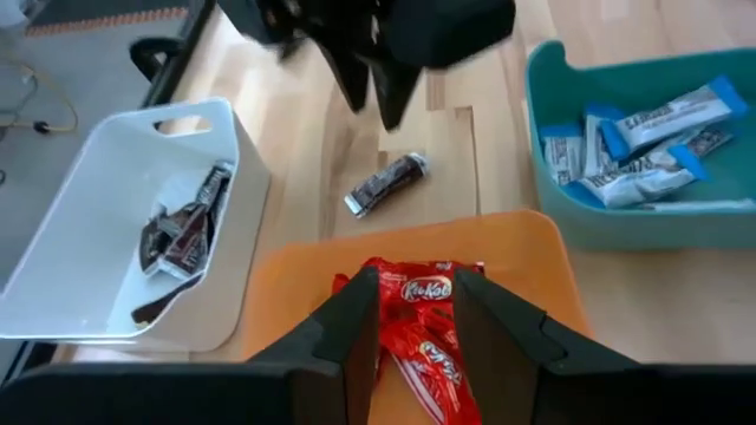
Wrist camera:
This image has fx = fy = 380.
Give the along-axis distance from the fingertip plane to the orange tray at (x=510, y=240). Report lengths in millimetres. 124
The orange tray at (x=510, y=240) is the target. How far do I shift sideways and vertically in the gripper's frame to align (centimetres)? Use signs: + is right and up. 7.1, -4.1
